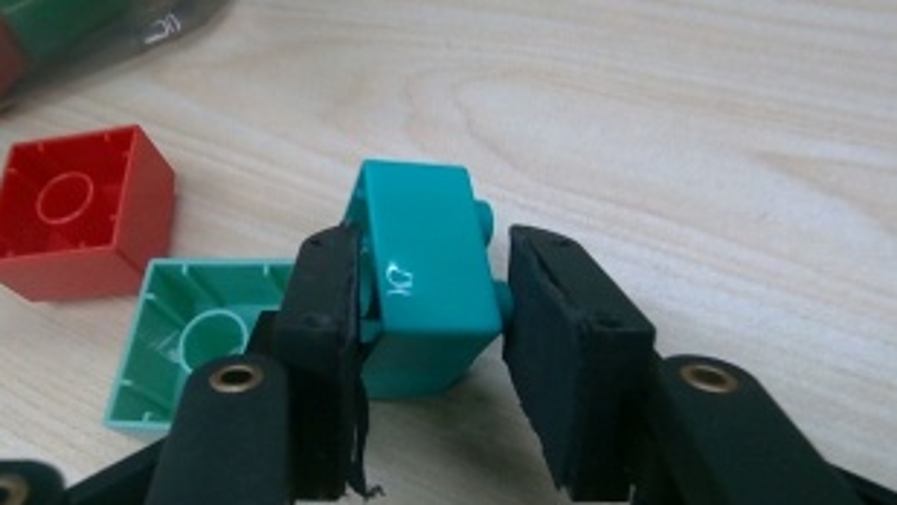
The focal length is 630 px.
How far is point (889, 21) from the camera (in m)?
0.148
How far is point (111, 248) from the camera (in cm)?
12.3
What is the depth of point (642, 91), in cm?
14.9
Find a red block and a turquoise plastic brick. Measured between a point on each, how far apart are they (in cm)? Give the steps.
Red block: pixel (82, 210), depth: about 13.2 cm
Turquoise plastic brick: pixel (433, 303), depth: about 8.8 cm
Gap across the image: about 7.1 cm
Depth gap = 13.2 - 8.8 = 4.4 cm
Total distance = sqrt(gap across the image^2 + depth gap^2) = sqrt(7.1^2 + 4.4^2) = 8.4 cm
